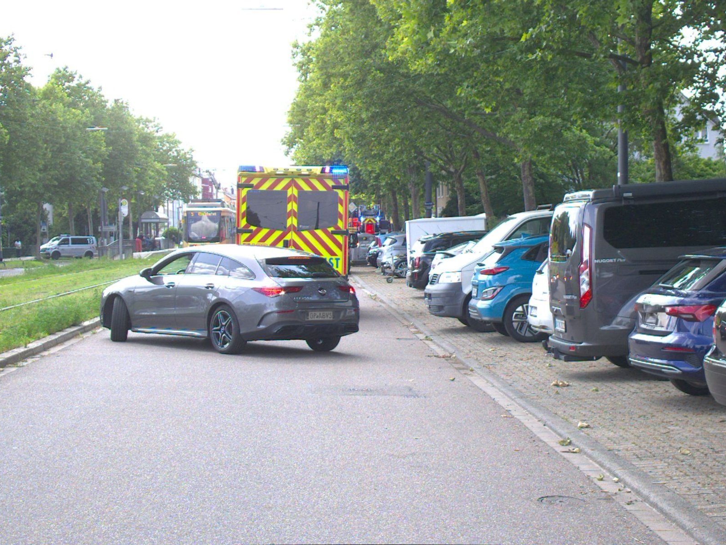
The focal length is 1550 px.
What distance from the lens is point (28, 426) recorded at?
12505 millimetres

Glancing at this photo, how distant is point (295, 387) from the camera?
16209mm

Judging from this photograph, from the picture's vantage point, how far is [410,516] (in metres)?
8.77

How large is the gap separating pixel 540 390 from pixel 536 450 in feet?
14.5

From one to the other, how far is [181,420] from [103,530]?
477 cm

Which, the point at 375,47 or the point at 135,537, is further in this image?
the point at 375,47

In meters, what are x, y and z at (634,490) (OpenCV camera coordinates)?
(1.71, 1.36, 9.80)

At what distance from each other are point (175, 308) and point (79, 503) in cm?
1288

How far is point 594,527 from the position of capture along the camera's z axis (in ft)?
27.8

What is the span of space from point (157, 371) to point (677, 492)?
9128mm

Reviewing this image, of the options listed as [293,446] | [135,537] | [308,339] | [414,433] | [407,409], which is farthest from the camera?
[308,339]

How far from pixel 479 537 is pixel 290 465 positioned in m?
2.67

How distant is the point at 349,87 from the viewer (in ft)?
227

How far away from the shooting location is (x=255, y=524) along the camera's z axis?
8.49 meters

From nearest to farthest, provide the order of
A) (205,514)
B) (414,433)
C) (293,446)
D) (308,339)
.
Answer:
(205,514) < (293,446) < (414,433) < (308,339)

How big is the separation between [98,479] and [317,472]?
1.46 meters

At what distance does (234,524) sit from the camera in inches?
335

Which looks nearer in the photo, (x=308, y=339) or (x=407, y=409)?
(x=407, y=409)

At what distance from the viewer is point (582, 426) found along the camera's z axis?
42.1 ft

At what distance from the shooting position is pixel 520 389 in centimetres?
1628

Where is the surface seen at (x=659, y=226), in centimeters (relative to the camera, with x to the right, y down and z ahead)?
(309, -47, 1618)

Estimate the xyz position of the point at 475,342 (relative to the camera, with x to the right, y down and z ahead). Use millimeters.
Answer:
(1670, 1039, 23149)

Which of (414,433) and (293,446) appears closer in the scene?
(293,446)
